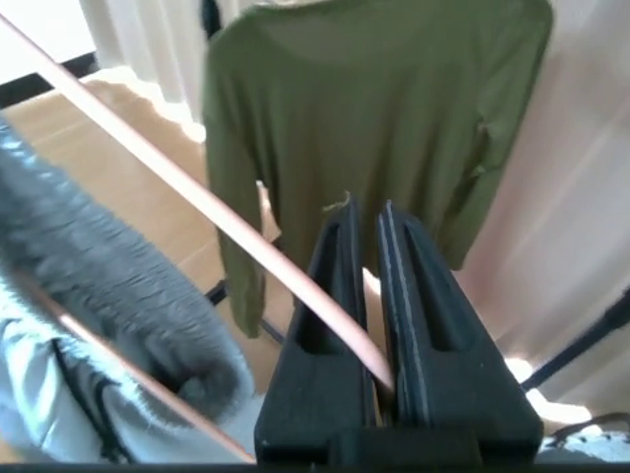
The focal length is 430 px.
<question>What's the camera depth reading for pixel x=573, y=416?</question>
<answer>102.0 cm</answer>
<question>How far does pixel x=345, y=130 lie from the point of view of this shot?</question>
<answer>60.2 cm</answer>
<question>I need to know: is pixel x=547, y=212 nearer the camera than pixel x=218, y=134 is?</question>
<answer>no</answer>
<question>Pixel x=281, y=205 is less than 130 cm from camera, true?</question>
<answer>yes</answer>
<question>So is pixel x=239, y=54 further from the camera than 110 cm, would you say?</question>
<answer>no</answer>
